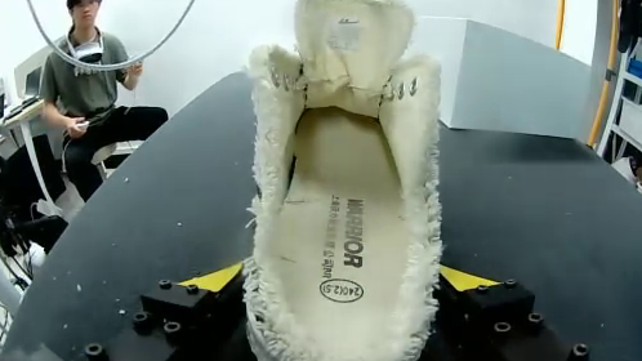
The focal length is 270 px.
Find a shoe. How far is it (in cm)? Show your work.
Position in the image: (343, 267)
Edge pixels: (260, 194), (437, 197)
Size in pixels = sqrt((437 - 260)^2 + (197 - 194)^2) = 177 px
Physical size: about 6.4 cm
Depth = focal length * physical size / size in pixels = 270 * 6.4 / 177 = 9.8 cm
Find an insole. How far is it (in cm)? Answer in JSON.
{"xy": [340, 241], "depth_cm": 12.0}
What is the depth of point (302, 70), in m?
0.157
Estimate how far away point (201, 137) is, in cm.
27.3
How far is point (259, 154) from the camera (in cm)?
10.2
